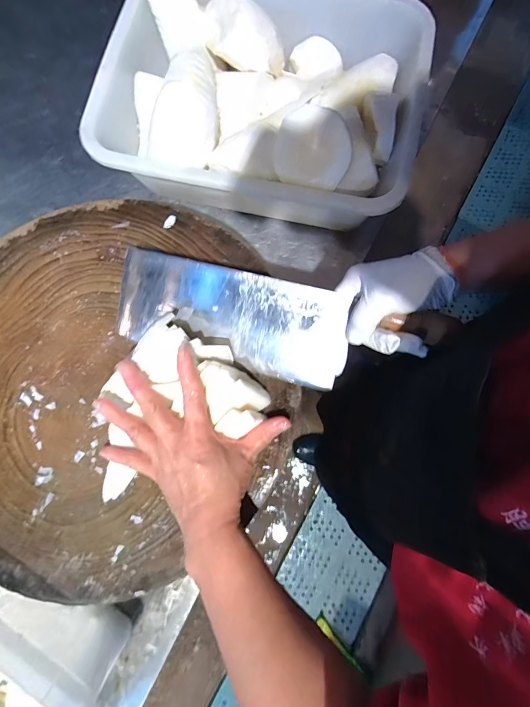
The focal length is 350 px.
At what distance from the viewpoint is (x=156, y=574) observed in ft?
1.20

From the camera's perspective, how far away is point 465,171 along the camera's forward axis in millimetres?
1161

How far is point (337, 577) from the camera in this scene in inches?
45.34

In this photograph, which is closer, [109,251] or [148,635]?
[109,251]

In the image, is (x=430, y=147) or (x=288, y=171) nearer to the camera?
(x=288, y=171)

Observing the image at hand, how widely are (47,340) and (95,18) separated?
0.56 metres

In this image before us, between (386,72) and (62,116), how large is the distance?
500 mm

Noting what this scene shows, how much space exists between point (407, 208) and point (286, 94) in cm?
98.9

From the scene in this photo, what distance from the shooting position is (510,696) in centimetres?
15.3

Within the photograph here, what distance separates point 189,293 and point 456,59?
1.926 feet

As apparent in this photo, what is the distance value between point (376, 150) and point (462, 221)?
38.88 inches

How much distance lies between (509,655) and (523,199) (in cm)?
149.1

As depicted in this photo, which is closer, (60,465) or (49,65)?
(60,465)

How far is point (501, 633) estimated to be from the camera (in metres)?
0.17

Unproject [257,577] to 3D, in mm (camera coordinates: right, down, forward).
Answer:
(-4, 171, 294)

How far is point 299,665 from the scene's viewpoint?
26.5cm

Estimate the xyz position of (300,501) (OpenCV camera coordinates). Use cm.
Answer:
(11.9, 46.6, 118.4)

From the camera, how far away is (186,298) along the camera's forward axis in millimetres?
368

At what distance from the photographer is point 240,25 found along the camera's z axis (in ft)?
1.27

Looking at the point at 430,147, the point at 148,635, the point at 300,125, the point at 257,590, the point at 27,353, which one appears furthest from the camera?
the point at 430,147

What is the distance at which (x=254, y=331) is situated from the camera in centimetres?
36.6

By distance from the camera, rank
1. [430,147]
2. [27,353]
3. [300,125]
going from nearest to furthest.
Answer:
[300,125] < [27,353] < [430,147]

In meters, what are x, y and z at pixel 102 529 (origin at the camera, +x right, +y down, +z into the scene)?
(-0.157, 0.168, 0.373)
